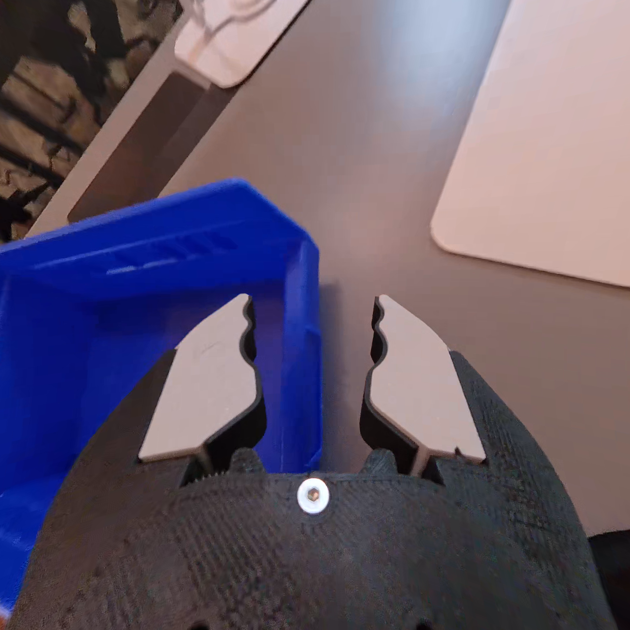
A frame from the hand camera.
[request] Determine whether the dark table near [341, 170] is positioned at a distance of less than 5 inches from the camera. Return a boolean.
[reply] false
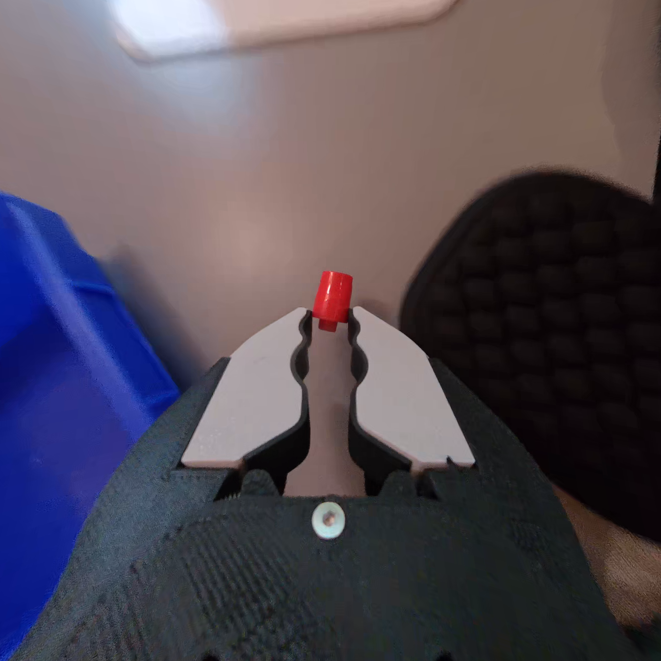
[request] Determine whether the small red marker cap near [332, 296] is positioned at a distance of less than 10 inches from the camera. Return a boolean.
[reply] true
